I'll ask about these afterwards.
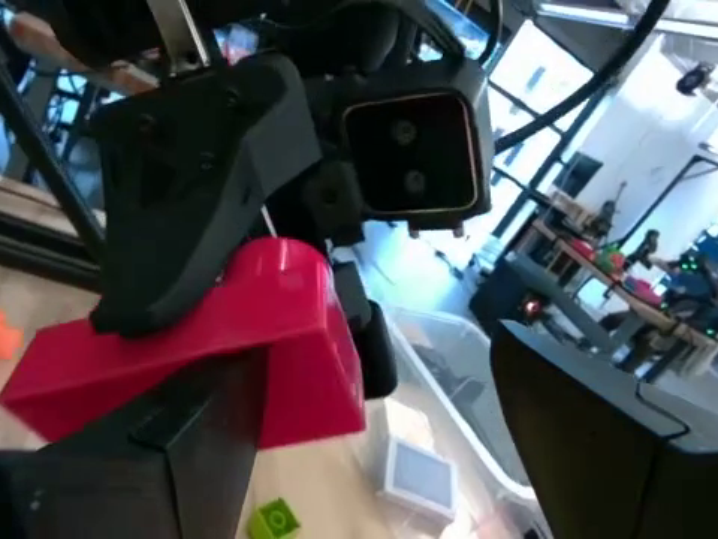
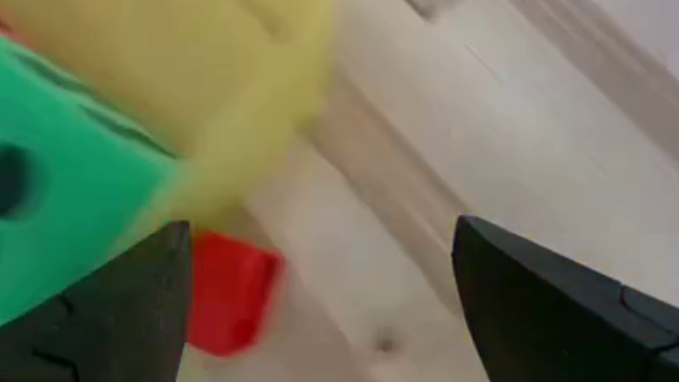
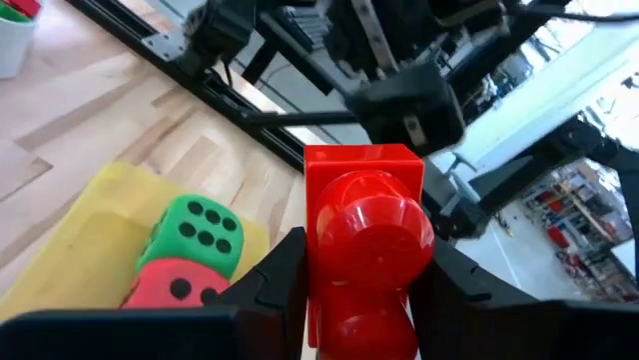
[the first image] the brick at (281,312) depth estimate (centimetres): 8.5
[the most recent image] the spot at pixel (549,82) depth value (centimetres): 303.6
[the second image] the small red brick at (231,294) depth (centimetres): 15.9
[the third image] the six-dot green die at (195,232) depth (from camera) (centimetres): 30.3
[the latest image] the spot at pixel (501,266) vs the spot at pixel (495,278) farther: spot at pixel (501,266)
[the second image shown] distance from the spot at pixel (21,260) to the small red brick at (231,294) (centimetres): 5.6
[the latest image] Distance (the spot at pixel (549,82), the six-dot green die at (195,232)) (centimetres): 369.4
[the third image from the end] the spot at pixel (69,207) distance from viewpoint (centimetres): 48.5
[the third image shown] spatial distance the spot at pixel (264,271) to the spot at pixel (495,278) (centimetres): 5.0
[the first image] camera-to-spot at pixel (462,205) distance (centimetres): 17.2
